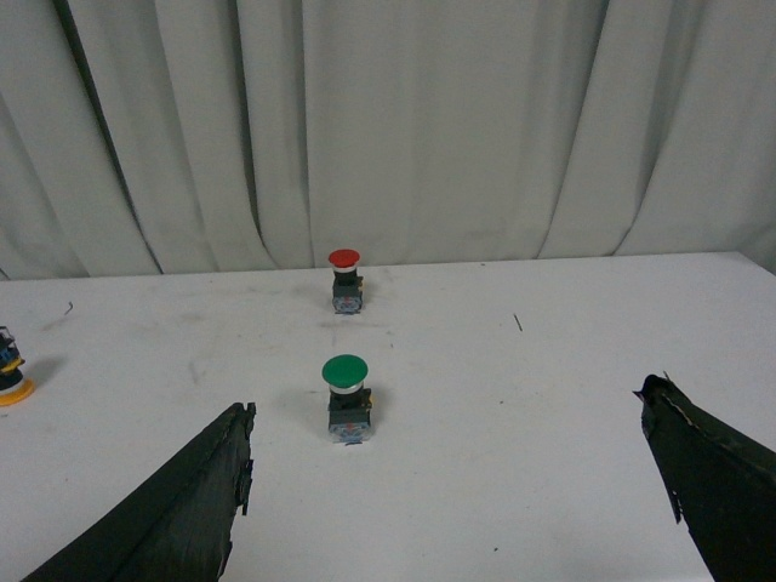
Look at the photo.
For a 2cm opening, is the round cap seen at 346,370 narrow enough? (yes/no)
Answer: no
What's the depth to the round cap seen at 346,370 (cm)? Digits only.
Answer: 40.1
